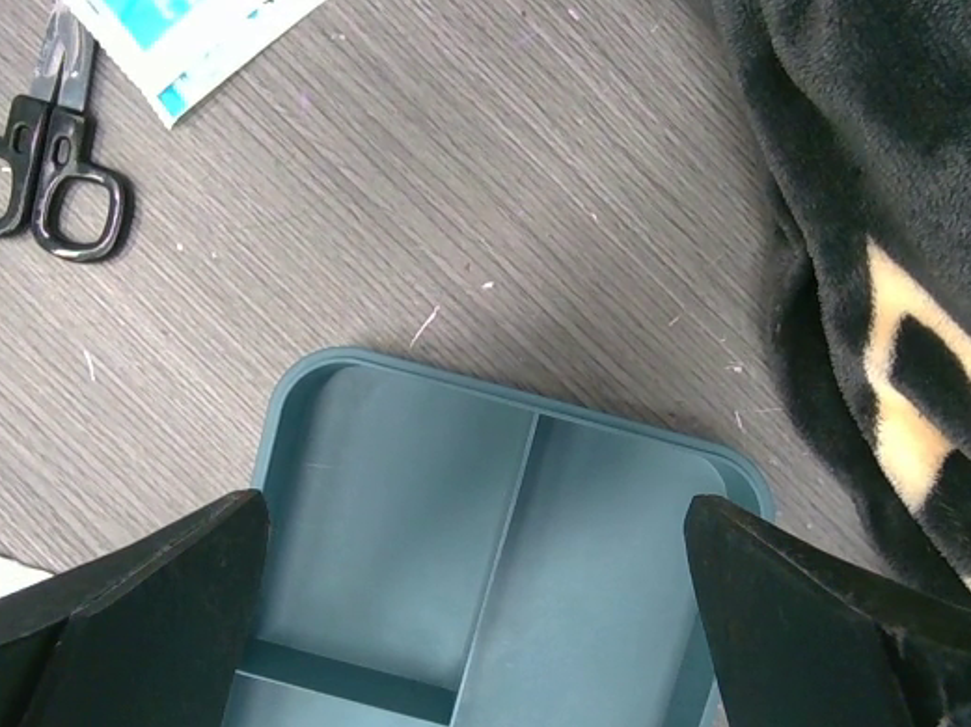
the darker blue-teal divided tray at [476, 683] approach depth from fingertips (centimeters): 1
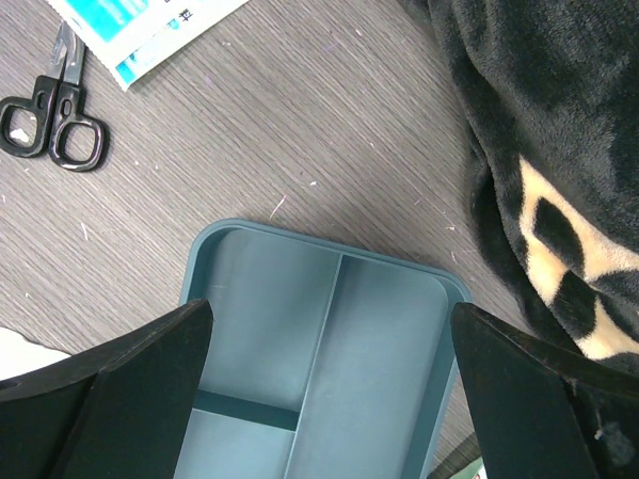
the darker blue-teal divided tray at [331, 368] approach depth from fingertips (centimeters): 3
